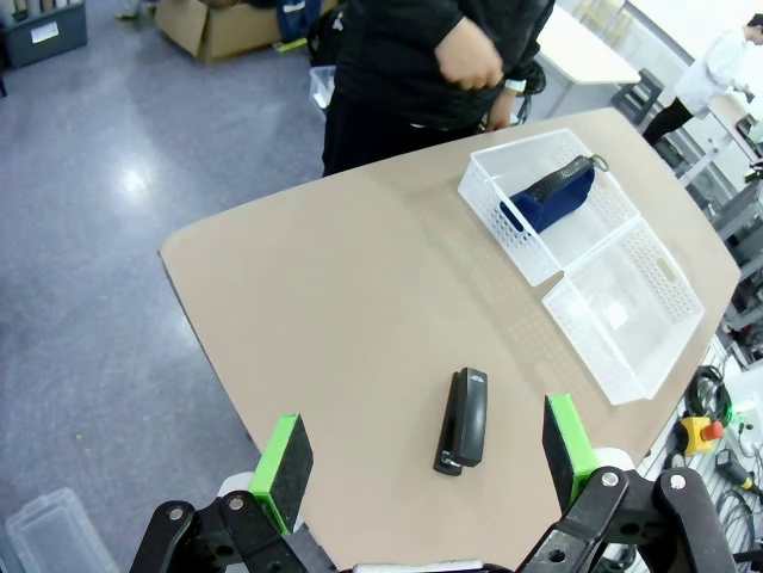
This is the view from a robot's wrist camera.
**Question:** I'd like the distance from the camera to the black stapler. Measure in cm.
**Answer:** 42.3 centimeters

**Question:** Give me a length estimate for the black stapler. Measure in cm.
**Answer:** 12.1 centimeters

